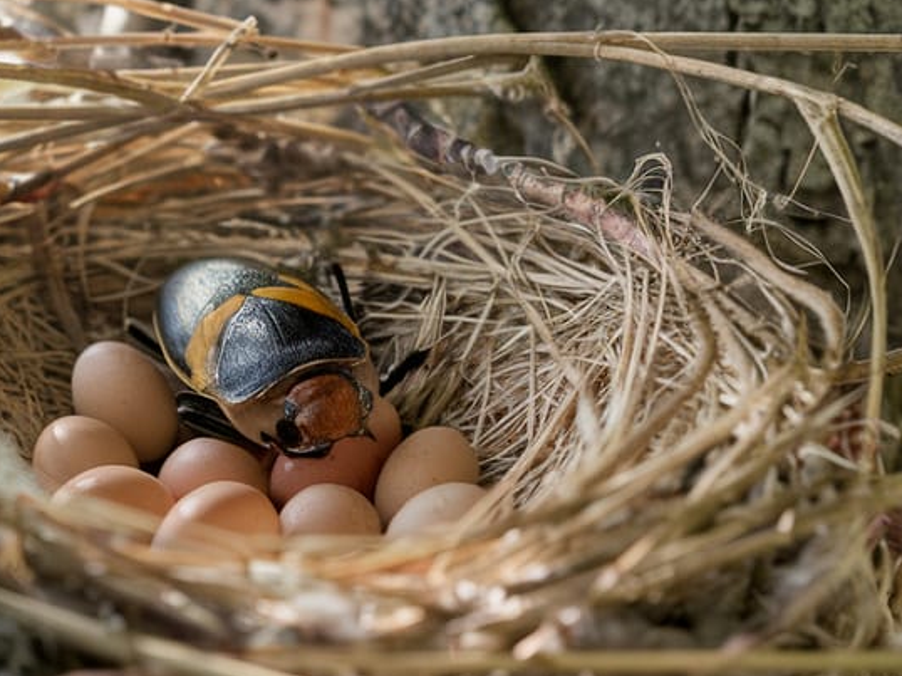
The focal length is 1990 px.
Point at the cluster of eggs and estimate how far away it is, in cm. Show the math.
Pixel: (235, 473)
Endpoints: (37, 442), (476, 502)
Span in pixels = √((476 − 37)² + (502 − 442)²) = 443 px
Physical span ≈ 5.9 cm
Depth = focal length × physical span / span in pixels = 1990 × 5.9 / 443 = 26.5 cm
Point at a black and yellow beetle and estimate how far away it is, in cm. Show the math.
Pixel: (267, 353)
Endpoints: (166, 280), (368, 425)
Span in pixels = √((368 − 166)² + (425 − 280)²) = 249 px
Physical span ≈ 3.5 cm
Depth = focal length × physical span / span in pixels = 1990 × 3.5 / 249 = 28.0 cm
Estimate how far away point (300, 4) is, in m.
0.304
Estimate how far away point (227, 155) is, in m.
0.301
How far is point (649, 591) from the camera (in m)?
0.195
